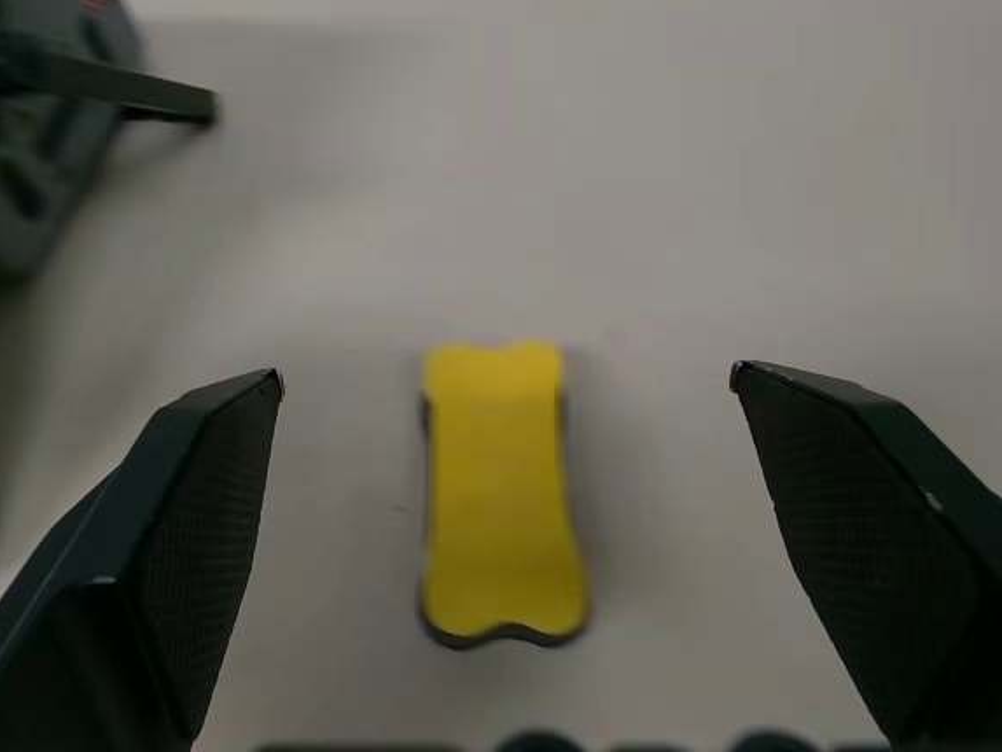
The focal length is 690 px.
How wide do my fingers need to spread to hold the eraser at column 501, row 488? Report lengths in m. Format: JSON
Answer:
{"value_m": 0.030}
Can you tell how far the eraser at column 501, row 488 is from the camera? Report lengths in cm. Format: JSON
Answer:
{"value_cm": 15.2}
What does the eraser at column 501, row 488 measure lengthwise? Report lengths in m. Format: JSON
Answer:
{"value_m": 0.064}
